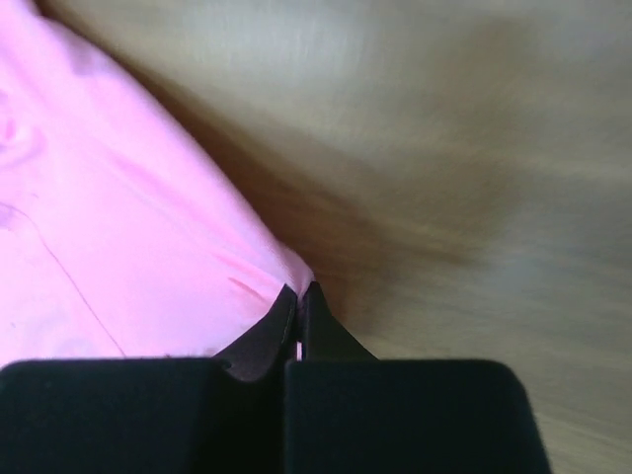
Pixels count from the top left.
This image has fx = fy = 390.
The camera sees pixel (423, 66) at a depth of 14.7 centimeters.
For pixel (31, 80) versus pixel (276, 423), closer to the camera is pixel (276, 423).
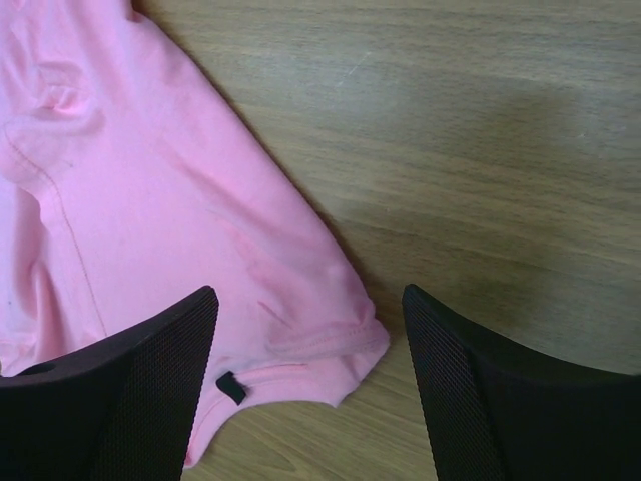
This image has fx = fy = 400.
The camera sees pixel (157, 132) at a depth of 21.6 centimeters.
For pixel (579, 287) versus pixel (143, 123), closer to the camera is pixel (579, 287).
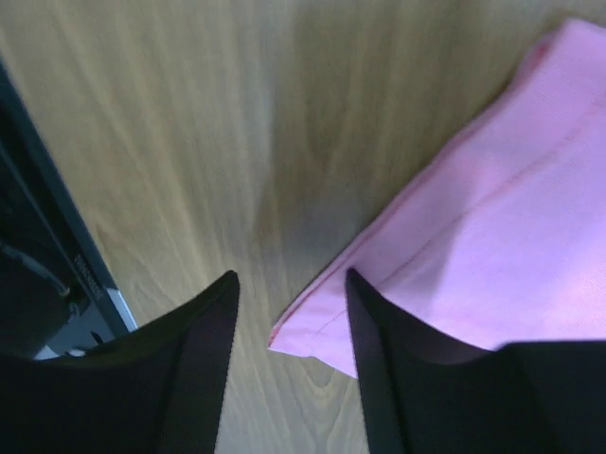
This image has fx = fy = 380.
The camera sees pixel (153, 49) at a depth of 10.7 centimeters.
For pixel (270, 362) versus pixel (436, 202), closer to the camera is pixel (436, 202).
